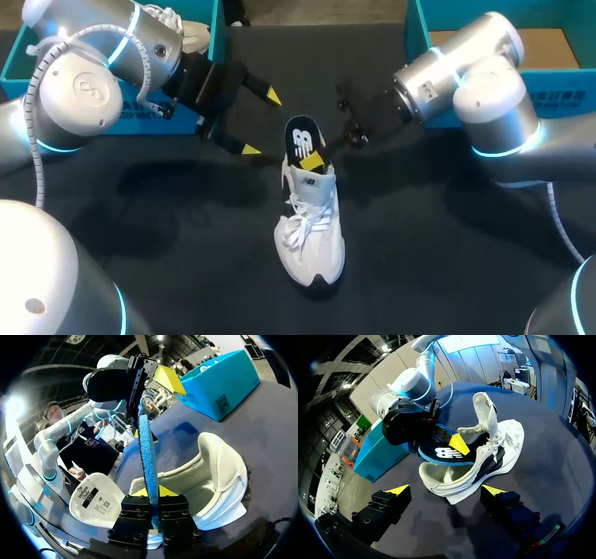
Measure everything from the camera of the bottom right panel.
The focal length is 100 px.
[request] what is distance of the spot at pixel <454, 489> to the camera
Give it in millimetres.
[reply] It's roughly 171 millimetres from the lens.
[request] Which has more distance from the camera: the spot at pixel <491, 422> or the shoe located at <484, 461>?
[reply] The farther one is the shoe located at <484, 461>.
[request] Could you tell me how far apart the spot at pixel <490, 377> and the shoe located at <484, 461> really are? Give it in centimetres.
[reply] approx 292.5 centimetres
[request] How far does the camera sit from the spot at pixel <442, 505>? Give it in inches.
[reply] Maybe 8.8 inches.
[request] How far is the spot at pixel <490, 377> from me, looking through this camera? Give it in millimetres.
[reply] It's 1969 millimetres away.
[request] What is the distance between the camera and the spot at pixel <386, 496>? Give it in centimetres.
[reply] Somewhere near 6.1 centimetres.
